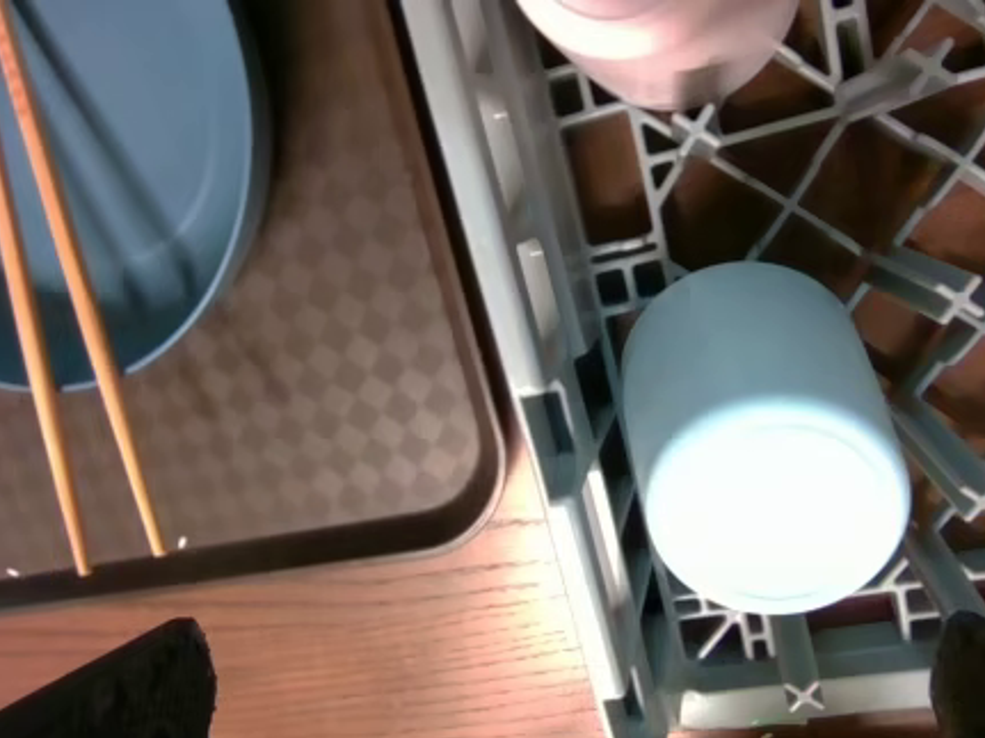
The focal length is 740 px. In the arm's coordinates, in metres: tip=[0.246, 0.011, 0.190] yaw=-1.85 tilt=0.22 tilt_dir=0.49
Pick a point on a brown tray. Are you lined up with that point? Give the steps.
Brown tray: at (316, 426)
Spot straight below the gripper: (625, 415)
Offset right in the picture ~ -0.135 m
Offset up in the picture ~ -0.034 m
Picture right, in the arm's axes = (cos(yaw), sin(yaw)) = (cos(-1.85), sin(-1.85)) = (-0.276, -0.961)
Picture up, in the arm's axes = (-sin(yaw), cos(yaw)) = (0.961, -0.276)
Move = offset right * picture right + offset up * picture up = -0.135 * (-0.276, -0.961) + (-0.034) * (0.961, -0.276) = (0.005, 0.139) m
Target = tip + move = (0.246, 0.011) + (0.005, 0.139) = (0.251, 0.150) m
Length of the move = sqrt(0.005**2 + 0.139**2) = 0.139 m
Lined up (within 0.02 m)? 0.139 >= 0.02, so no
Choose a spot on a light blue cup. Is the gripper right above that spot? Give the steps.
Light blue cup: at (762, 444)
Spot straight below the gripper: (625, 415)
Offset right in the picture ~ 0.036 m
Offset up in the picture ~ 0.003 m
Picture right, in the arm's axes = (cos(yaw), sin(yaw)) = (cos(-1.85), sin(-1.85)) = (-0.276, -0.961)
Picture up, in the arm's axes = (-sin(yaw), cos(yaw)) = (0.961, -0.276)
Move = offset right * picture right + offset up * picture up = 0.036 * (-0.276, -0.961) + 0.003 * (0.961, -0.276) = (-0.007, -0.035) m
Target = tip + move = (0.246, 0.011) + (-0.007, -0.035) = (0.239, -0.024) m
Length of the move = sqrt((-0.007)**2 + (-0.035)**2) = 0.036 m
Lined up (within 0.02 m)? 0.036 >= 0.02, so no
